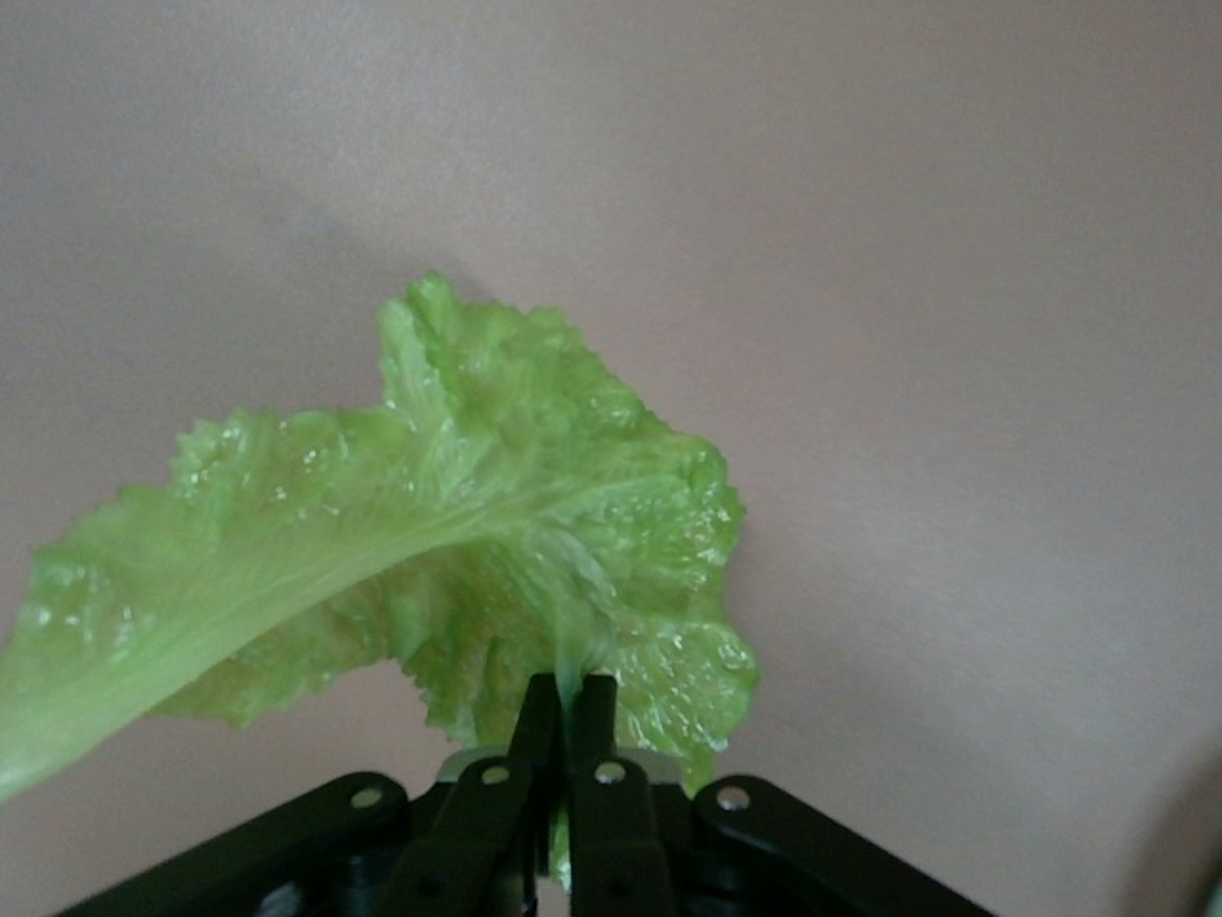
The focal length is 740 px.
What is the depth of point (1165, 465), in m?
0.26
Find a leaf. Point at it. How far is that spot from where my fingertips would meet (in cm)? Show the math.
Where the fingertips would meet: pixel (570, 746), depth ≈ 16.4 cm
Leaf: pixel (478, 554), depth ≈ 15.2 cm
Forward = object depth − fingertip depth = 15.2 − 16.4 = -1.2 cm
Right of the fingertips ≈ -1.8 cm
Down from the fingertips ≈ -4.4 cm
Straight-line distance = √(forward² + right² + down²) = √((-1.2)² + (-1.8)² + (-4.4)²) = 4.9 cm
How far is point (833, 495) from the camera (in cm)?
25.9
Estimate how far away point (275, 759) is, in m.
0.26
